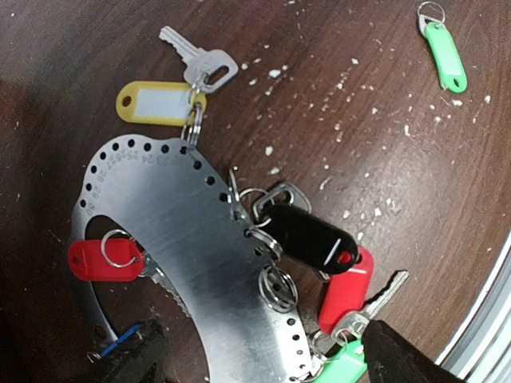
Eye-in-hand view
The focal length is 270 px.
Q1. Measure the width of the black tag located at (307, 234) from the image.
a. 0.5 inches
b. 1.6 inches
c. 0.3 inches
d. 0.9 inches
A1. d. 0.9 inches

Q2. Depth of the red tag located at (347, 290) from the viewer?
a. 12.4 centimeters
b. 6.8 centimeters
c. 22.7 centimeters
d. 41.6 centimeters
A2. a. 12.4 centimeters

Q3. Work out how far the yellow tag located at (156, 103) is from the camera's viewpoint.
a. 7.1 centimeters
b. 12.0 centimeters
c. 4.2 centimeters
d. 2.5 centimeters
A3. b. 12.0 centimeters

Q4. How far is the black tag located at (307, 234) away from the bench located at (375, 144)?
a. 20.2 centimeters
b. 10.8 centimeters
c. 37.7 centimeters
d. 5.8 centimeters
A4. d. 5.8 centimeters

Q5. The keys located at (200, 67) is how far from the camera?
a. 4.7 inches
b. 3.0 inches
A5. a. 4.7 inches

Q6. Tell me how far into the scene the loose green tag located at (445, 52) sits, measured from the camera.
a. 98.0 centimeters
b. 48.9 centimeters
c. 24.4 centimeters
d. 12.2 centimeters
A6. d. 12.2 centimeters

